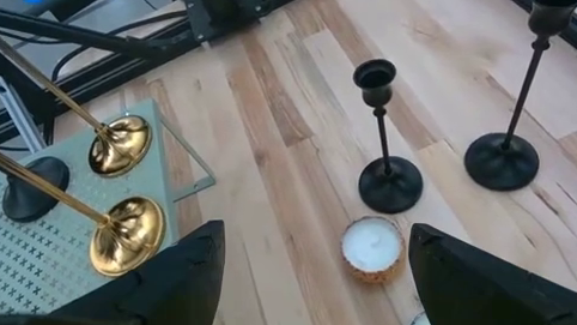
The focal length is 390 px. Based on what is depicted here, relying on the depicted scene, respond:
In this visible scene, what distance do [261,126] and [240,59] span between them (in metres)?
0.152

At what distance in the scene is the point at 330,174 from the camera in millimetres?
460

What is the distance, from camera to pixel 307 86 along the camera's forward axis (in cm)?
54.9

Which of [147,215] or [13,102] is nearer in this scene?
[147,215]

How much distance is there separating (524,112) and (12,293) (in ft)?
1.732

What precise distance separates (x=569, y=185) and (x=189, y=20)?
2.002 ft

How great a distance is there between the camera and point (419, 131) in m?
0.457

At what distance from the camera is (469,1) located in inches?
21.56

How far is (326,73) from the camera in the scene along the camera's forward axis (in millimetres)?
553

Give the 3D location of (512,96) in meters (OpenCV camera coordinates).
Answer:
(0.256, -0.075, 0.446)

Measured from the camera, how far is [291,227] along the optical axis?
1.435ft

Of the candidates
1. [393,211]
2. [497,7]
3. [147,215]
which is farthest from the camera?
[497,7]

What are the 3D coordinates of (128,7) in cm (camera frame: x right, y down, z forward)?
(-34.4, -33.2, 83.1)

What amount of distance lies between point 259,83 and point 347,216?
260mm

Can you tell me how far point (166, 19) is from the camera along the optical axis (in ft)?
2.429

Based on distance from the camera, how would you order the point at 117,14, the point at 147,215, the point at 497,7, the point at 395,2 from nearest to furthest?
the point at 147,215 → the point at 497,7 → the point at 395,2 → the point at 117,14

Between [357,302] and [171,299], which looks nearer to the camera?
[171,299]

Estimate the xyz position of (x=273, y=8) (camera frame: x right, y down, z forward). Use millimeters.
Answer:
(-26, -262, 669)

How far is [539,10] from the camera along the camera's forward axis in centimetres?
25.3

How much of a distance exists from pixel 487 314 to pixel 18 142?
0.809 metres

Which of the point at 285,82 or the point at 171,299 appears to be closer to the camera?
the point at 171,299

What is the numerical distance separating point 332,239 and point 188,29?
47.9 cm

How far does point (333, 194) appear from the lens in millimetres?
444
